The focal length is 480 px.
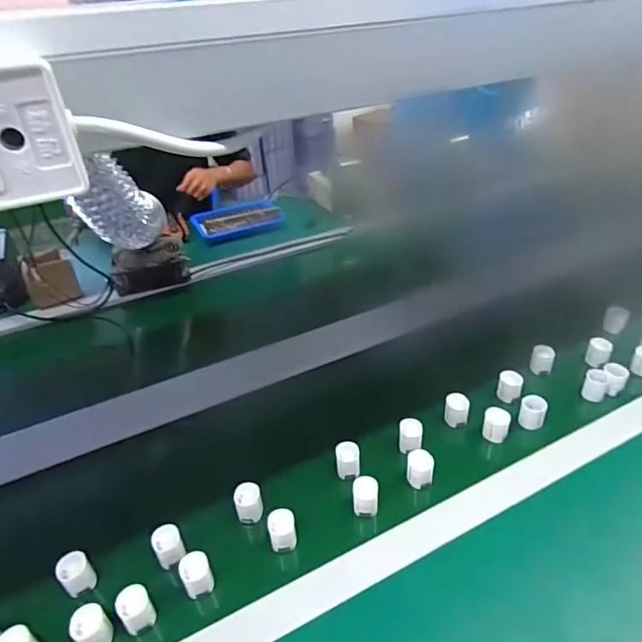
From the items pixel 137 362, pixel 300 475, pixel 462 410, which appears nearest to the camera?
pixel 300 475

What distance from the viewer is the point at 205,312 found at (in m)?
1.176

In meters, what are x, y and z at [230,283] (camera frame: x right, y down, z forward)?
(-0.228, -0.095, 1.213)

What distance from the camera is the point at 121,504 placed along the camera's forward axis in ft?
2.993

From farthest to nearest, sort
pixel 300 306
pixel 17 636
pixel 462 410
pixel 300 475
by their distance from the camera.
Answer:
pixel 300 306 > pixel 462 410 > pixel 300 475 > pixel 17 636

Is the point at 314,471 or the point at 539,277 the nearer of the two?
the point at 314,471

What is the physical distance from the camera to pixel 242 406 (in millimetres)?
1131

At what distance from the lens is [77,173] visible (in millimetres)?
200

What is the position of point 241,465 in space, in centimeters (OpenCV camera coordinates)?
(-18.6, 33.7, 112.5)

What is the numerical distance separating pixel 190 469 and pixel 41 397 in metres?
0.337

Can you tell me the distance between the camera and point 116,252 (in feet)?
3.488

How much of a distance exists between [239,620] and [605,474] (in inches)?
17.25

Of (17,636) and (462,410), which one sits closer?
(17,636)

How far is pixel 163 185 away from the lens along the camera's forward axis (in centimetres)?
132.8

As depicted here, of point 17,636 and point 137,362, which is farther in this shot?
point 137,362

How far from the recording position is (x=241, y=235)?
4.073 ft

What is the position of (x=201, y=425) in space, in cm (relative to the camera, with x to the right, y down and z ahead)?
(-26.5, 23.3, 107.5)

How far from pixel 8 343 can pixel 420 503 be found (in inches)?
31.31

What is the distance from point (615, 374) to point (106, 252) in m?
0.981

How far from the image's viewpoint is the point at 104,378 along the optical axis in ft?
3.381

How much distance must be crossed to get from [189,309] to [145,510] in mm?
441

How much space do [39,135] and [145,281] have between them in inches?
33.53

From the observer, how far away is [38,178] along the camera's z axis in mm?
195
